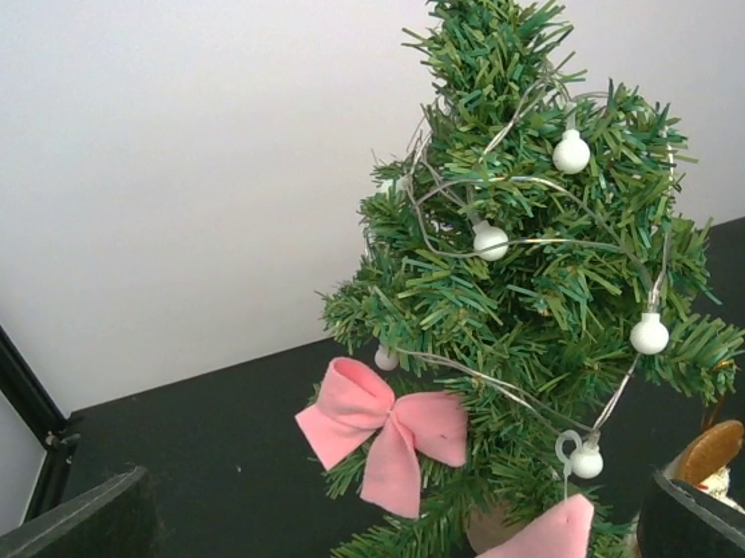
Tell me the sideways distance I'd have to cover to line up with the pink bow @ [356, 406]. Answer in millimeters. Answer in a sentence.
To line the gripper up with the pink bow @ [356, 406], it needs to move 28 mm to the left.
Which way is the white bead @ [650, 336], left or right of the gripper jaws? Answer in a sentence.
In the photo, the white bead @ [650, 336] is found to the right of the gripper.
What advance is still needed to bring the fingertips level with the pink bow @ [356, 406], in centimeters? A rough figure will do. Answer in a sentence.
The remaining forward travel before the fingers are even with the pink bow @ [356, 406] is 19 cm.
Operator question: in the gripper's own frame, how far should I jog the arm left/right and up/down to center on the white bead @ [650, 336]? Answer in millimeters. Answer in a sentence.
The gripper should go 107 mm to the right and 32 mm down.
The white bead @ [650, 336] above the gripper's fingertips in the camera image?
Yes.
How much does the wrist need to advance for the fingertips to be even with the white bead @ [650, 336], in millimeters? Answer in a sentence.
The gripper's remaining advance to be level with the white bead @ [650, 336] is 131 mm.
